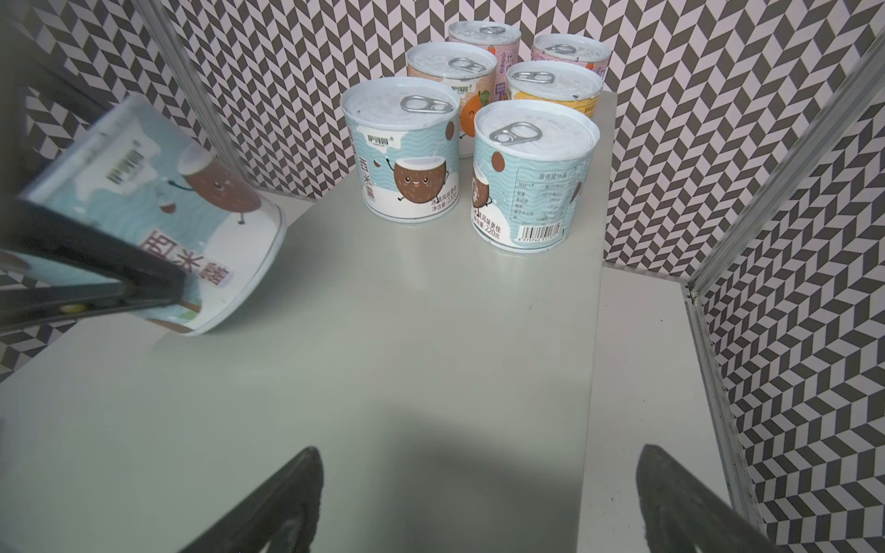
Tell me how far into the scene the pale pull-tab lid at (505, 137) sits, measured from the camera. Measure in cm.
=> 17.7 cm
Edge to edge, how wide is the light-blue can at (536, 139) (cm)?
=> 6.6 cm
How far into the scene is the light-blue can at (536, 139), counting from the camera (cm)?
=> 17.6 cm
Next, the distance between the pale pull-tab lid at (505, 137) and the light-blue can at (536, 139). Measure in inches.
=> 0.7 in
